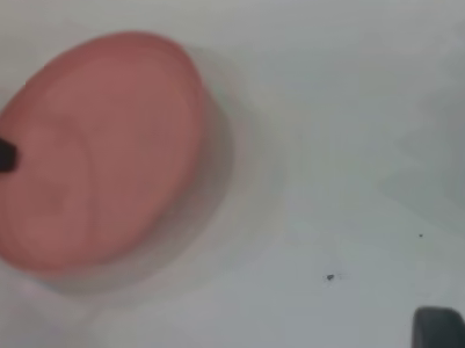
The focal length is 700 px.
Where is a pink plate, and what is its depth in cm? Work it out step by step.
Pixel: (103, 125)
Edge pixels: (1, 256), (180, 48)
Span in pixels = √((180 - 1)² + (256 - 48)²) = 274 px
Actual span ≈ 21.4 cm
Depth = focal length × actual span / span in pixels = 700 × 21.4 / 274 = 54.7 cm
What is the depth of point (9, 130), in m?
0.597
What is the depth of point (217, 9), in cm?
64.9
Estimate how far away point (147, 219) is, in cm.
51.3
